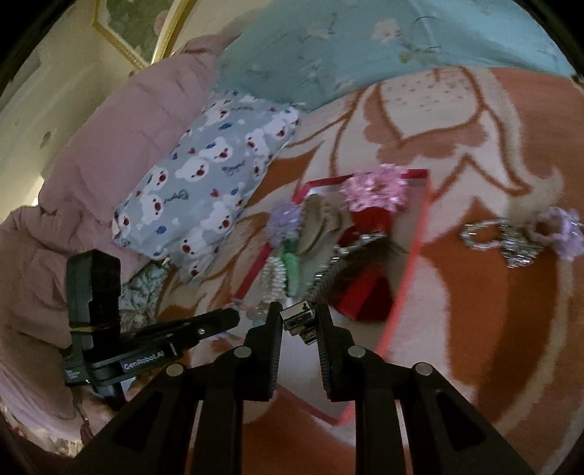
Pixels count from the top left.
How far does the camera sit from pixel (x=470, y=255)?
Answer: 6.8 inches
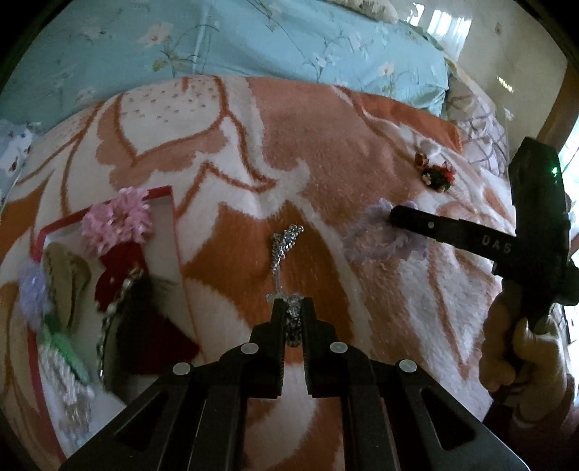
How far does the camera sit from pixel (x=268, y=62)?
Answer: 13.4 inches
